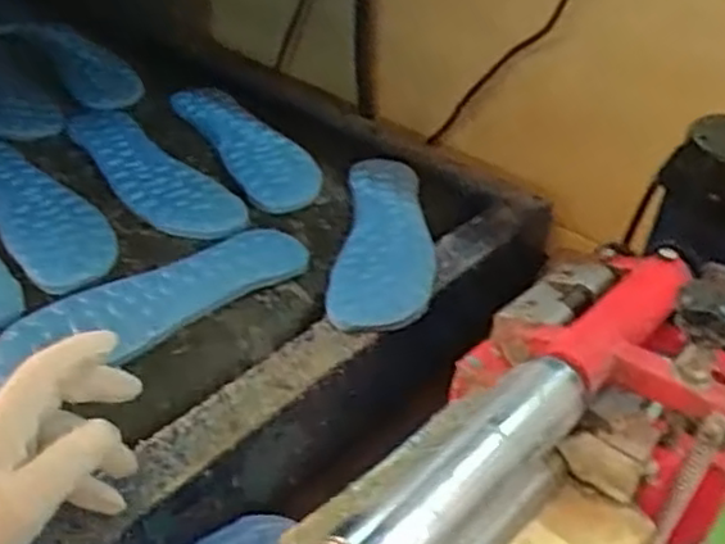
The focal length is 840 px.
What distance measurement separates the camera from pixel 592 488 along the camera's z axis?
16.62 inches

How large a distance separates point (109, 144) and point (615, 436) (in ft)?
1.939

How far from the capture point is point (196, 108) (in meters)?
0.876

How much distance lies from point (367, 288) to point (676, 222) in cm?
23.6

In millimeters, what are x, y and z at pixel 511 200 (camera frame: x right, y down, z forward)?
(144, -69, 811)

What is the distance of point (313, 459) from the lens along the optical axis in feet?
2.111

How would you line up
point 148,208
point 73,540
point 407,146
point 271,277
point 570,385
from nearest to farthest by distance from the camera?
point 570,385
point 73,540
point 271,277
point 148,208
point 407,146

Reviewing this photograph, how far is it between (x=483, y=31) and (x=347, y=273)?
1.289 ft

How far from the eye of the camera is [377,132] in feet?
2.872

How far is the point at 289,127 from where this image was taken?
88.7cm

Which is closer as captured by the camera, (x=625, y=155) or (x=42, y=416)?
(x=42, y=416)

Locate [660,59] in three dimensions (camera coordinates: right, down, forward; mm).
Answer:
(249, -178, 704)

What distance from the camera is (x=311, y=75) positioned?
972 millimetres

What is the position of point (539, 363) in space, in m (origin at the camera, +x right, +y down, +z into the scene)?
(0.087, 0.045, 0.413)

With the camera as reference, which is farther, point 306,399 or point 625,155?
point 625,155

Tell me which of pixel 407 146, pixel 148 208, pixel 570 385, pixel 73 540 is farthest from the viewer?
pixel 407 146

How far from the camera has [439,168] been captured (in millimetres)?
822

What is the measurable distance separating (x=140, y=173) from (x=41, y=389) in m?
0.390

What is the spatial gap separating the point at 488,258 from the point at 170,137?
14.56 inches

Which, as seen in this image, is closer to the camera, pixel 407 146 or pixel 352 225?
pixel 352 225

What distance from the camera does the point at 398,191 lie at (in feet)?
2.587

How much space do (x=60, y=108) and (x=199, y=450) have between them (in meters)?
0.485

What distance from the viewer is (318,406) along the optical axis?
0.608 meters
